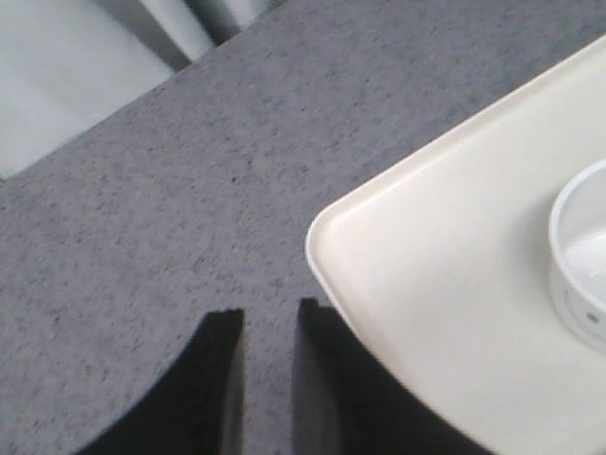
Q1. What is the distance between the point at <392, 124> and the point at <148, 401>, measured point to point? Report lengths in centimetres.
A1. 41.1 centimetres

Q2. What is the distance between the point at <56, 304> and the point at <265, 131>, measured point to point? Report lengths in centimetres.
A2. 21.9 centimetres

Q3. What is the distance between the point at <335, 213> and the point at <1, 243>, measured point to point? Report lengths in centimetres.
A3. 30.0 centimetres

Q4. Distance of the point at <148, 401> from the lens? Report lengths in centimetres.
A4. 8.2 centimetres

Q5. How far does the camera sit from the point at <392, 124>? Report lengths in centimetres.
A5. 47.1 centimetres

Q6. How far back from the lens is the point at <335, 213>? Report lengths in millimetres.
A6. 448 millimetres

